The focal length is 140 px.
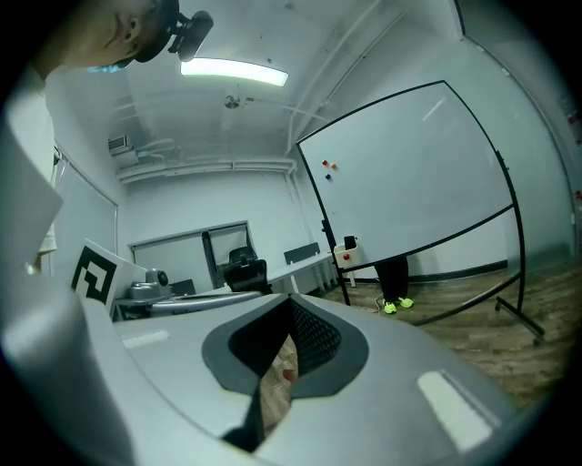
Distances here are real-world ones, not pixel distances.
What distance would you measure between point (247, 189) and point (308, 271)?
6.690 ft

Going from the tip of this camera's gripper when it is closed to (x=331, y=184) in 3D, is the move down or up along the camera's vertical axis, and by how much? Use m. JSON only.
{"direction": "up", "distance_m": 0.320}

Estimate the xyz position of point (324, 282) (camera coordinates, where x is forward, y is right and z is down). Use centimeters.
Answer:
(270.7, 67.5, 110.5)

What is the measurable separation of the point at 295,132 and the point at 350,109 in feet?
4.28

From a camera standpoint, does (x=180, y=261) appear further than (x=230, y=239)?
No

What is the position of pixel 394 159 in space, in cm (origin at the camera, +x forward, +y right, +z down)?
(59.6, 55.4, -37.6)

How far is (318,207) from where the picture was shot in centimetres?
283.3

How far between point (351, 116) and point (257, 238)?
232.1 cm

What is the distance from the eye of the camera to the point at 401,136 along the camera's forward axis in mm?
558

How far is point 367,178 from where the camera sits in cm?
67.5

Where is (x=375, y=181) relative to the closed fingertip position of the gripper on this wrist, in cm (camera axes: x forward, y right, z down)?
(55.1, 45.8, -31.1)

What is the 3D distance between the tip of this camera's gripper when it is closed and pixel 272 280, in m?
1.83

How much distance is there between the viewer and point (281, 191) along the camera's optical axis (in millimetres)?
3016

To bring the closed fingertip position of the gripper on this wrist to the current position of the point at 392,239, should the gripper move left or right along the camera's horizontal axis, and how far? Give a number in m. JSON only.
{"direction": "right", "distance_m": 0.534}

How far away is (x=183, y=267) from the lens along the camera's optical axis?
188.3cm

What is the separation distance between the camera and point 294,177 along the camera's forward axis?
3.18 m

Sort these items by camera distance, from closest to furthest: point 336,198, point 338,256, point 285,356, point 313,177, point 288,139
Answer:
point 338,256, point 336,198, point 313,177, point 285,356, point 288,139

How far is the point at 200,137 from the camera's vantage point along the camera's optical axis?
2050 mm

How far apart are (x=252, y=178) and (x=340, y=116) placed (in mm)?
2106

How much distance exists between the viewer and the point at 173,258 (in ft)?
6.00

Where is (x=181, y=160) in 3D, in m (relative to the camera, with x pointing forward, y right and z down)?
(1.815, -1.858, -1.159)

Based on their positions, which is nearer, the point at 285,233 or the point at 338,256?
the point at 338,256

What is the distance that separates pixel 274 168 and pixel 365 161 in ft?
8.17

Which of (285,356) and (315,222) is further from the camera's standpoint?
(315,222)

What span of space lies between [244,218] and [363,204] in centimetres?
224.1

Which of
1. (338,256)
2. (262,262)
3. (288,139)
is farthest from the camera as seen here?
(288,139)

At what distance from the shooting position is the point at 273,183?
296.8 centimetres
